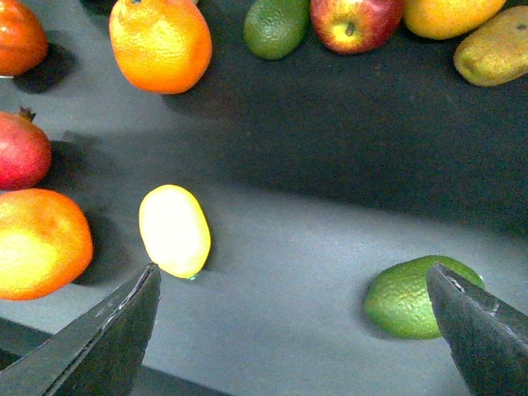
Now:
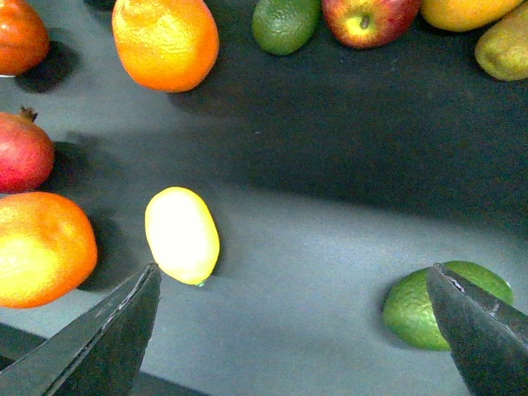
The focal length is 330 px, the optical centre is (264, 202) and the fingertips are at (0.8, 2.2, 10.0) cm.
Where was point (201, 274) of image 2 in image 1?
[193, 268]
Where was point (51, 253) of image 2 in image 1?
[48, 247]
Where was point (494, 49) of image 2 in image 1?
[470, 57]
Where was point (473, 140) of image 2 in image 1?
[452, 142]
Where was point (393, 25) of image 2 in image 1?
[376, 32]
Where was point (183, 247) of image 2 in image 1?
[176, 242]
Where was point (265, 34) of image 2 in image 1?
[255, 39]
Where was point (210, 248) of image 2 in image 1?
[202, 243]
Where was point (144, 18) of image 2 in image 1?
[140, 23]
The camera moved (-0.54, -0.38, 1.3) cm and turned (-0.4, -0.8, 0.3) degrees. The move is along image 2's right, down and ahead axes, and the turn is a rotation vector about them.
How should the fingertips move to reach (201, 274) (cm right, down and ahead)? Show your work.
Match in image 1: (193, 268)
Lens distortion: small
Without the rotation = (193, 268) rotated by (0.4, 0.8, -0.3) degrees = (198, 266)
Parallax in y = 266 - 274 = -8 px, too small to triangulate
Depth by eye ≈ 25.5 cm
Right of the camera = (x - centre x) * depth / focal length = (201 - 264) * 25.5 / 330 = -4.9 cm
Down from the camera = (y - centre y) * depth / focal length = (274 - 202) * 25.5 / 330 = 5.6 cm
From the fingertips = (right, down, depth) - fingertips = (-4.9, 5.6, 25.5) - (0.8, 2.2, 10.0) = (-5.7, 3.4, 15.5) cm
Between the fingers? no
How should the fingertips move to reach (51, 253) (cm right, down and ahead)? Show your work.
Match in image 1: (48, 247)
Lens distortion: small
Without the rotation = (48, 247) rotated by (0.4, 0.8, -0.3) degrees = (55, 245)
Parallax in y = 245 - 253 = -8 px, too small to triangulate
Depth by eye ≈ 24.7 cm
Right of the camera ≈ -16.1 cm
Down from the camera ≈ 3.9 cm
From the fingertips = (right, down, depth) - fingertips = (-16.1, 3.9, 24.7) - (0.8, 2.2, 10.0) = (-16.9, 1.7, 14.7) cm
Between the fingers? no
